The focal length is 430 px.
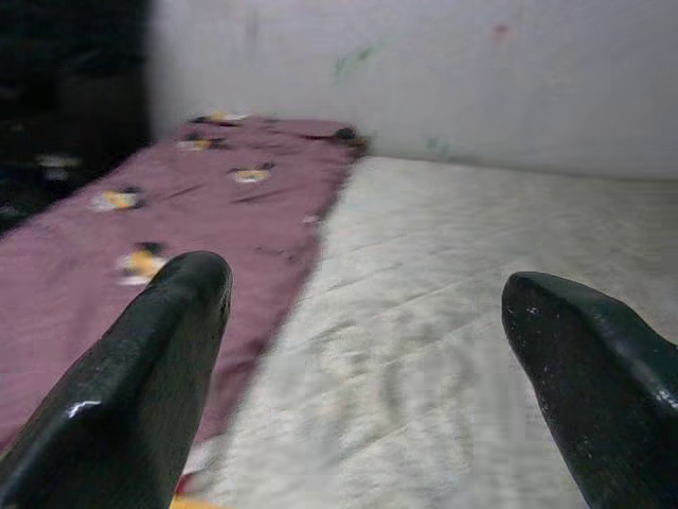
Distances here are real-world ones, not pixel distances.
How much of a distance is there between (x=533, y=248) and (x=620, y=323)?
0.915 meters

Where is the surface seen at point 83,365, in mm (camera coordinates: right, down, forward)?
(-36, 15, 61)

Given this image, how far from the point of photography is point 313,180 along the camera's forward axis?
1.086 metres

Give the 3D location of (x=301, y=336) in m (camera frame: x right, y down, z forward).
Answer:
(-0.061, 0.121, 0.654)

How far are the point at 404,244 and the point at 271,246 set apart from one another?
0.274m

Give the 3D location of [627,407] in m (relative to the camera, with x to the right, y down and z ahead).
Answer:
(0.042, 0.022, 0.063)

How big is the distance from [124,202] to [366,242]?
0.552 meters

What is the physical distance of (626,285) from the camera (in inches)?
31.93

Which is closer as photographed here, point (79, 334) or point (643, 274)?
point (79, 334)

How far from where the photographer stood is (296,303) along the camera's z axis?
2.363 ft

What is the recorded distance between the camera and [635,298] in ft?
2.546

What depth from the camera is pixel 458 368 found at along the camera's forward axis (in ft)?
1.997

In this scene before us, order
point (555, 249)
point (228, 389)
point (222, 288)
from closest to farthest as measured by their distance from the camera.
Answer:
point (222, 288) < point (228, 389) < point (555, 249)

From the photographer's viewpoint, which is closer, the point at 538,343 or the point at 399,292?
the point at 538,343

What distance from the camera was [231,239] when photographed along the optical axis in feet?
2.775

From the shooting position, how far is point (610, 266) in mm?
863

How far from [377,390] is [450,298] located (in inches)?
9.86

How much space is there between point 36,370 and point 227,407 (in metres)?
0.253

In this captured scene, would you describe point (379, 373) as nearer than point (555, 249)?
Yes

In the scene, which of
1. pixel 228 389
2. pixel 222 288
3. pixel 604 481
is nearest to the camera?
pixel 604 481

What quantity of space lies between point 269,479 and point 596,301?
0.466 m

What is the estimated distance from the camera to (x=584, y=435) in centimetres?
7.3

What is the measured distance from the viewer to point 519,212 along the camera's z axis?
3.478ft
